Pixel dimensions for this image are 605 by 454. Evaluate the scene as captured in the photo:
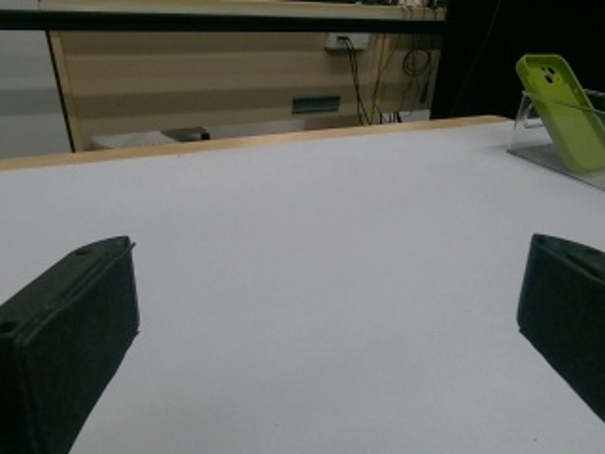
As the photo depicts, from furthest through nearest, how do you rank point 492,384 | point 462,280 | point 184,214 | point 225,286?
1. point 184,214
2. point 462,280
3. point 225,286
4. point 492,384

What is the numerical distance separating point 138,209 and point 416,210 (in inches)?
9.28

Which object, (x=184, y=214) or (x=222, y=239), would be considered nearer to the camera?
(x=222, y=239)

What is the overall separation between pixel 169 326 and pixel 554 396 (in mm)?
196

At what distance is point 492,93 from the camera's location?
137.3cm

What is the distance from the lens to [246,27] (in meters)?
1.091

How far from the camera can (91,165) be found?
402 millimetres

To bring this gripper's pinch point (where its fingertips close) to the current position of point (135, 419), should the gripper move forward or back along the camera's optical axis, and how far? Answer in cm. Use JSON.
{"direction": "forward", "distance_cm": 5.8}

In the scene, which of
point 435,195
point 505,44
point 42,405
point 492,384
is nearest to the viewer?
point 42,405

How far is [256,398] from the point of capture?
0.609 feet

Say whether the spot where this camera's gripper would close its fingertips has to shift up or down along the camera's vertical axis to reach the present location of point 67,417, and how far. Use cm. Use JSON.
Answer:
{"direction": "down", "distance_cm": 2.3}

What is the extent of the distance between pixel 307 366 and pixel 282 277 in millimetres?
74

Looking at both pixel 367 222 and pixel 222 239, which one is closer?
pixel 222 239

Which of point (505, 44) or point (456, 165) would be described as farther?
point (505, 44)

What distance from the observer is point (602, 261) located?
0.269 ft

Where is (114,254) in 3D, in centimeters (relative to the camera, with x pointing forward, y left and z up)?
(8.2, 3.9, -0.6)

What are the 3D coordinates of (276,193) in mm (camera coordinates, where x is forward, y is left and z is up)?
(375, 24, 30)

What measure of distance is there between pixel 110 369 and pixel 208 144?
0.487 metres

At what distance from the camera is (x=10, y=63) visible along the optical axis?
112.8cm

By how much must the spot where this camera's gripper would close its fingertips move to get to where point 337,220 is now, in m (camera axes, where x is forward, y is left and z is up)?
(0.224, -0.024, 0.013)

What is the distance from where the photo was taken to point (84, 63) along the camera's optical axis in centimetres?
123.4

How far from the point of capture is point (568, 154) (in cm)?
45.4

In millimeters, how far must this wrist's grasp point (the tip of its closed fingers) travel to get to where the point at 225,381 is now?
110

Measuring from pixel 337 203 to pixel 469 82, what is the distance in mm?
1285

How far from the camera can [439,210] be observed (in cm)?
36.6

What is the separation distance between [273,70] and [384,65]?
0.493m

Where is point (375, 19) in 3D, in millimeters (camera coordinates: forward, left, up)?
(1241, -217, 623)
